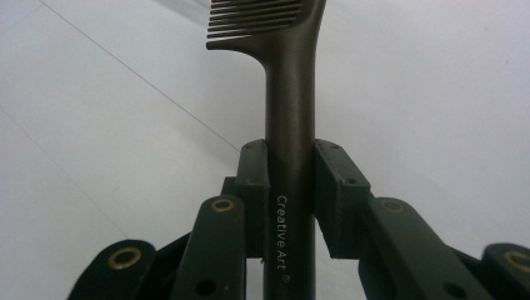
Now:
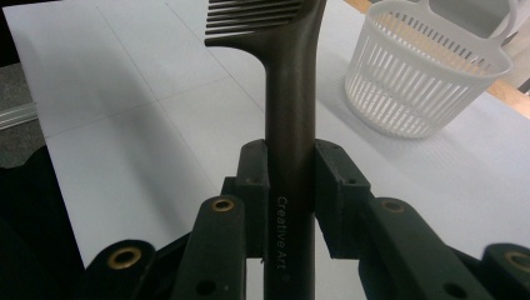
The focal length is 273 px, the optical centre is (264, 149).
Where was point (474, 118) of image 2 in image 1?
out of view
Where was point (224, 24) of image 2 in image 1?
moved
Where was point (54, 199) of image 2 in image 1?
out of view
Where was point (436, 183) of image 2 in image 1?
hidden
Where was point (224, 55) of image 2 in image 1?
out of view
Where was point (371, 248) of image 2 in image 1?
on the gripper
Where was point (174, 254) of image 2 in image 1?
on the gripper
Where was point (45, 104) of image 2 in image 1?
out of view
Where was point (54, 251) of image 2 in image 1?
out of view
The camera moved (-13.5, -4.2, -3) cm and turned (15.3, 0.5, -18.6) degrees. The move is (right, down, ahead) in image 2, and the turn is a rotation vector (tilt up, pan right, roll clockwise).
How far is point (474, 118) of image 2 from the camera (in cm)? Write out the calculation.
Same point in image 1: out of view, so can't triangulate
Depth ≈ 34.1 cm
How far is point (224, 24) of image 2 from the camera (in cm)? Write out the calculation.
Same point in image 1: it moved, so can't triangulate
Depth ≈ 9.2 cm
